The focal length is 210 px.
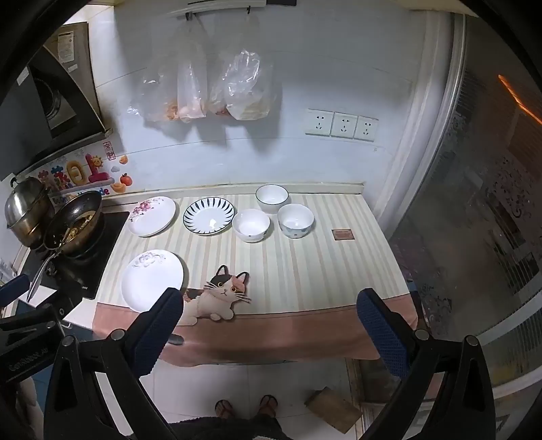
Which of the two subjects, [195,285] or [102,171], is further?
[102,171]

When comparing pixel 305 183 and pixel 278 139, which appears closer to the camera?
pixel 278 139

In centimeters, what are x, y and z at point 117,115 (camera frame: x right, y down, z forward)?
(-53.7, -40.4, 50.6)

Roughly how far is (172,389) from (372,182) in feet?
5.146

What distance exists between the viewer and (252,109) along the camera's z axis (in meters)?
0.478

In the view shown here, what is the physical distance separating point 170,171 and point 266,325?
64.6 cm

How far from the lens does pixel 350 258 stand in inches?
24.83

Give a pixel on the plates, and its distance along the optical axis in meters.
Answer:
(152,280), 0.548 meters

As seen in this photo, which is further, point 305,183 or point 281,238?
point 305,183

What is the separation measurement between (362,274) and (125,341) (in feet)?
2.101

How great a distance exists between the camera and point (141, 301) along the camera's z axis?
1.629 ft

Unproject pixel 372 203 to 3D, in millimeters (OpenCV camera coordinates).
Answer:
(460, -117, 847)

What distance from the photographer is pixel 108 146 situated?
588mm

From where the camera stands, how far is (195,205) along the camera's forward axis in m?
0.754

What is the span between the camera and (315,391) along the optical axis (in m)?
0.933

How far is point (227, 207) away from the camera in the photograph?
0.763 metres

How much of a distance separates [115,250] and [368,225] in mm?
955

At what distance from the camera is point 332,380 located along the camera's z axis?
3.214 feet
